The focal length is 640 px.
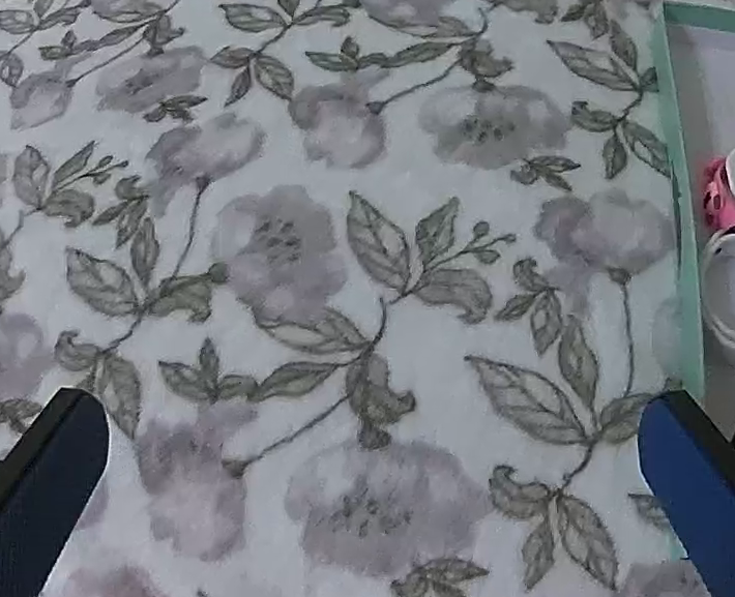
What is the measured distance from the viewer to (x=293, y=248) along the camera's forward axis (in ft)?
0.987

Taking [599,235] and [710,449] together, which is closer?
[710,449]

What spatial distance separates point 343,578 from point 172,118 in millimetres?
261

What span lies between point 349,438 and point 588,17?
0.279m

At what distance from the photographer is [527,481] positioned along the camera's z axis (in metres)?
0.246

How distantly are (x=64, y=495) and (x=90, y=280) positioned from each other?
235 millimetres

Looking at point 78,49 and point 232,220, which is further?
point 78,49

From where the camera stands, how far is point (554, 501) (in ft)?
0.791

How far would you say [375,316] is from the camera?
0.283 meters

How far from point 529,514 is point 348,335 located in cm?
10.9

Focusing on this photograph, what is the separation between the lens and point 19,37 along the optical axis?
400 mm

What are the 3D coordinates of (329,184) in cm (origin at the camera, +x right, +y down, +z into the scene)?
(-1.9, -5.6, 31.3)

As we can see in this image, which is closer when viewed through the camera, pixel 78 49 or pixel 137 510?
pixel 137 510

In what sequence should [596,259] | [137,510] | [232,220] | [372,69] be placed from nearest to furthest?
1. [137,510]
2. [596,259]
3. [232,220]
4. [372,69]

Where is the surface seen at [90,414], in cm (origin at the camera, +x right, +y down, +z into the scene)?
(-4.8, 2.1, 10.3)

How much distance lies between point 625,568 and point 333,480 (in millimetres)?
125

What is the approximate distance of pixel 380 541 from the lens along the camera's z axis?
9.52 inches

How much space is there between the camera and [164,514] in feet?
0.829

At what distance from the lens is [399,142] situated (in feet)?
1.048

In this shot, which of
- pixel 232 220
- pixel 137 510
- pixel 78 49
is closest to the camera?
pixel 137 510

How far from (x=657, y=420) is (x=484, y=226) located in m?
0.198

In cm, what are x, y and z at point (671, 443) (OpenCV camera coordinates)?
(5.2, 2.6, 10.0)

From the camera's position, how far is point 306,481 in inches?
10.03
